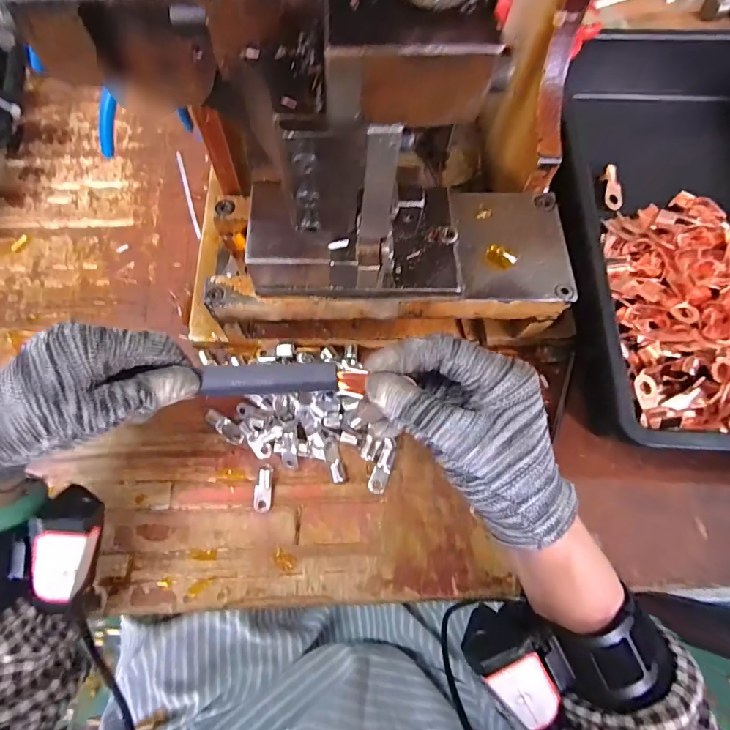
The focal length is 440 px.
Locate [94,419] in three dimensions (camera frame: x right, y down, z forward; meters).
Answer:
(-0.141, 0.028, 0.218)

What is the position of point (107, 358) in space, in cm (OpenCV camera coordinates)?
(-13.7, -0.4, 22.2)

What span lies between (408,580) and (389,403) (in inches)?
5.78

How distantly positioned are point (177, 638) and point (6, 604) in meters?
0.167

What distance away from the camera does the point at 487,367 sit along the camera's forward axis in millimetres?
233

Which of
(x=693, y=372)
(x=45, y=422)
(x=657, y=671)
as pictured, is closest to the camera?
(x=45, y=422)

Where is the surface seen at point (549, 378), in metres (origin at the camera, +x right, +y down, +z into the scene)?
(0.141, 0.009, 0.359)

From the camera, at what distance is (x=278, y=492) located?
0.324m

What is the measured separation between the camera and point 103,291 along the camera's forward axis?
0.366 meters

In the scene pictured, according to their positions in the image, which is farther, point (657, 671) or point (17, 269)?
point (17, 269)

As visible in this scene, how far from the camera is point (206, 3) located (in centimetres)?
14.1

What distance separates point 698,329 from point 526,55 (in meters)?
0.239

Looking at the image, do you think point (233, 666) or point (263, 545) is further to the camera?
point (233, 666)

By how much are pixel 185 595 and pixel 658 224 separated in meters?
0.472

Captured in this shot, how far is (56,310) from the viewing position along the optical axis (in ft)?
1.184

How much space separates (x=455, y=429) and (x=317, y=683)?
300 millimetres

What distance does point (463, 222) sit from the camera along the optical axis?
30.1 cm

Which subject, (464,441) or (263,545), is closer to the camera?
(464,441)

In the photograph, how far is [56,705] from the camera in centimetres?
26.5

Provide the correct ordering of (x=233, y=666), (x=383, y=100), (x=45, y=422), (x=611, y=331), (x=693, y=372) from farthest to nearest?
(x=233, y=666) > (x=693, y=372) > (x=611, y=331) > (x=45, y=422) > (x=383, y=100)

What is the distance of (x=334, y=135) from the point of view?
154mm

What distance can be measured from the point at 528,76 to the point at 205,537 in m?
0.403

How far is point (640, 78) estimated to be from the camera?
0.499m
